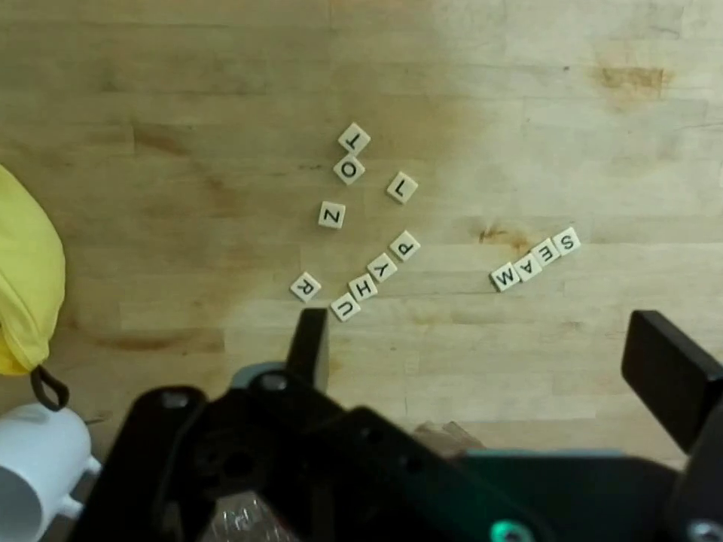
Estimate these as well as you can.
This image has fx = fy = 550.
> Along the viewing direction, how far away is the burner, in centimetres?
Burner not found
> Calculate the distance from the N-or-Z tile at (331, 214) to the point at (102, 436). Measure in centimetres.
Roughly 27.7 centimetres
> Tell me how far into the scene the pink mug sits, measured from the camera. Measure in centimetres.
No pink mug in this image
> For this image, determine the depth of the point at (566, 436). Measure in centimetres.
Roughly 50.3 centimetres
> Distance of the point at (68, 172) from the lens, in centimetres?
Roughly 42.4 centimetres
